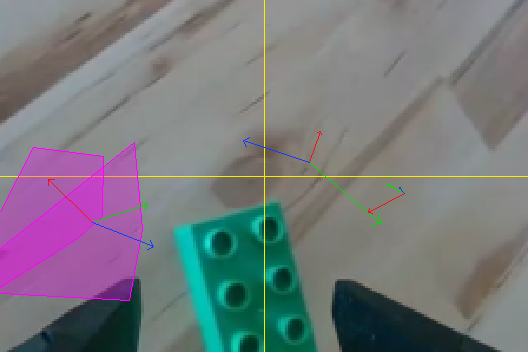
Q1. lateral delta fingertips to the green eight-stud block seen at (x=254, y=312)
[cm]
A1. right by 0.5 cm

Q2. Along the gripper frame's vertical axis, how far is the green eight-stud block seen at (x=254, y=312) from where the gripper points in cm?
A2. down by 1.3 cm

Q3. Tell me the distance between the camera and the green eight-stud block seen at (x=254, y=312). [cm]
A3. around 12.9 cm

